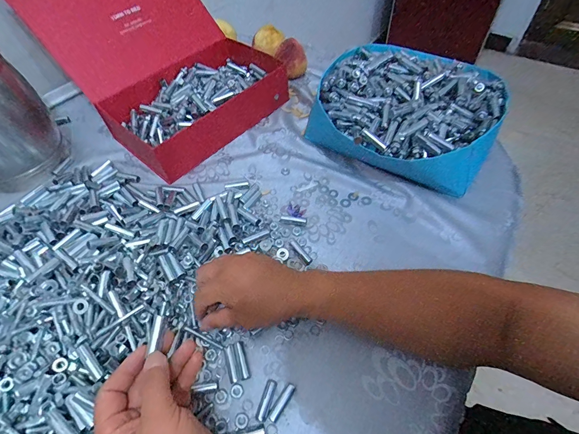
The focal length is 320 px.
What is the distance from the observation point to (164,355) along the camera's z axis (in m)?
0.29

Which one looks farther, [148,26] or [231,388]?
[148,26]

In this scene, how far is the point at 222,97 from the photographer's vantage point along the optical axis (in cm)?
55.8

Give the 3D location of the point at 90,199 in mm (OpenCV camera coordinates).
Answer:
(-302, -27, 481)

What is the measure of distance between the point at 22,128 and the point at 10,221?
15.3 cm

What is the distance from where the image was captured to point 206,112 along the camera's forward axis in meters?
0.53

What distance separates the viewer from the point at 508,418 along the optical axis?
0.45 meters

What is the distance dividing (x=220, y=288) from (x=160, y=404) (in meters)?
0.11

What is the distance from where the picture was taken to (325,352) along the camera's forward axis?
1.193ft

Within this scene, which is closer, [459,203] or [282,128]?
[459,203]

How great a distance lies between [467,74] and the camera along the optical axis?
514mm

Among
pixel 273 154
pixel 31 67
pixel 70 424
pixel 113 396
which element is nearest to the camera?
pixel 113 396

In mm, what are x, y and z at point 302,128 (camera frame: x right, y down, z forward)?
(24, -164, 588)

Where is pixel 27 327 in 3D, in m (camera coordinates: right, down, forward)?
(-0.285, 0.120, 0.346)

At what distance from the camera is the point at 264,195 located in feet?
1.65

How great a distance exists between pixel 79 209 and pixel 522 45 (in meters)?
2.82

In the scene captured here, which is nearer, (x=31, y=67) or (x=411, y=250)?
(x=411, y=250)

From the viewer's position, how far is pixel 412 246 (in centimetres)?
44.6

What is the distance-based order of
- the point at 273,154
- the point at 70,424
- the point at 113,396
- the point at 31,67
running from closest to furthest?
the point at 113,396
the point at 70,424
the point at 273,154
the point at 31,67

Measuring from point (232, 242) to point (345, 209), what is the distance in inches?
6.97

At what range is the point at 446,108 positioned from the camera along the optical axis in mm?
481

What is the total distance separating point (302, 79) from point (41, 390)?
64.8cm

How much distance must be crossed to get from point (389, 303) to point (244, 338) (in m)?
0.17
